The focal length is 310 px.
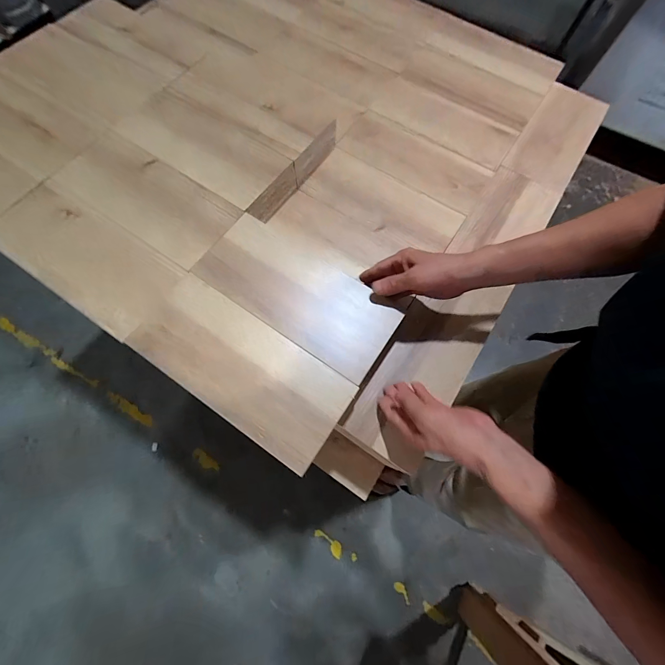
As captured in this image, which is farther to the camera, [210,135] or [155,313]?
[210,135]

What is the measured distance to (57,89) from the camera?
57.7 centimetres

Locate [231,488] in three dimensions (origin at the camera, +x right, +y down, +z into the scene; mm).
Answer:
(-389, 597, 1177)

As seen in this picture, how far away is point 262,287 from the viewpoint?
1.478 ft

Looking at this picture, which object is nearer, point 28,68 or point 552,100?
point 28,68

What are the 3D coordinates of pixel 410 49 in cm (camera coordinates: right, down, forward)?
(19.7, -71.9, 77.9)

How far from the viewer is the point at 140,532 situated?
1115 millimetres

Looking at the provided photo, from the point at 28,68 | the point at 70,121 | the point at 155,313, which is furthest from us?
the point at 28,68

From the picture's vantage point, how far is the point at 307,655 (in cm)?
105.0

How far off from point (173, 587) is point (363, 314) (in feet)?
4.14

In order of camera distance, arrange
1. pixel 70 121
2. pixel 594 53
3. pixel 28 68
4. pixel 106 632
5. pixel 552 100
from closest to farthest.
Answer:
pixel 70 121 → pixel 28 68 → pixel 552 100 → pixel 106 632 → pixel 594 53

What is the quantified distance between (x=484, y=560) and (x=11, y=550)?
5.348 feet

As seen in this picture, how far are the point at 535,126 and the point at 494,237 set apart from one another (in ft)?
1.05

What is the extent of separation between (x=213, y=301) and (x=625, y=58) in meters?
2.14

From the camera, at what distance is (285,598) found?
3.557 ft

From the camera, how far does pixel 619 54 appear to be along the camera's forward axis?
54.87 inches

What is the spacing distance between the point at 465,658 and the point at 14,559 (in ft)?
5.12

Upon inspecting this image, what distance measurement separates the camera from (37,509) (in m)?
1.05

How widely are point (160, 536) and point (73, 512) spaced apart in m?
0.31

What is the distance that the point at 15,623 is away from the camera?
0.99 m

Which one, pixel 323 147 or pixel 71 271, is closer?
pixel 71 271

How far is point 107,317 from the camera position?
0.43m

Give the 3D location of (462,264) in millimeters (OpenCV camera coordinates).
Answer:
(162, -85, 381)
